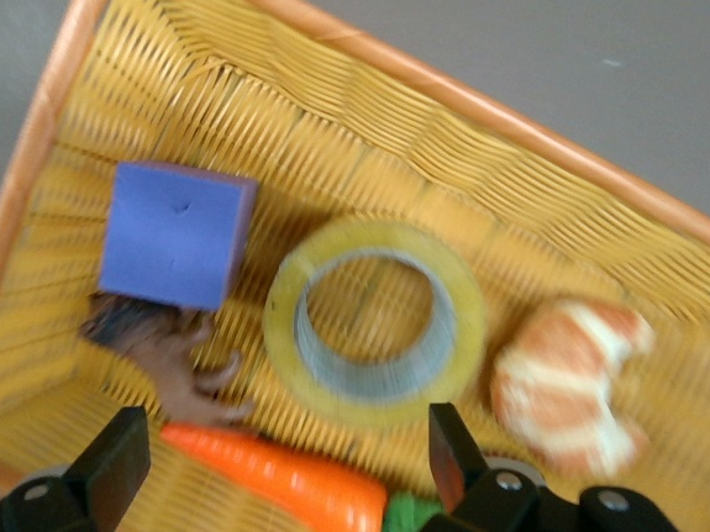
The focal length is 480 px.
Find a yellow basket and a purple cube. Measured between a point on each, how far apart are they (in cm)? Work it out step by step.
Yellow basket: pixel (59, 126), depth ≈ 22.0 cm
Purple cube: pixel (175, 236), depth ≈ 22.4 cm
Offset across the image ≈ 7.3 cm
Depth offset = 22.4 − 22.0 = 0.4 cm
Straight-line distance = √(offset across the image² + depth offset²) = √(7.3² + 0.4²) = 7.3 cm
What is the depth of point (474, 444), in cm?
12.2
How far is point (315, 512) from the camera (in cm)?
27.5
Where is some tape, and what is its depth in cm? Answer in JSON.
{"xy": [290, 309], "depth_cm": 24.0}
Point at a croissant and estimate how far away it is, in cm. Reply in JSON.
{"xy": [564, 383], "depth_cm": 24.4}
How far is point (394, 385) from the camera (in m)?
0.259
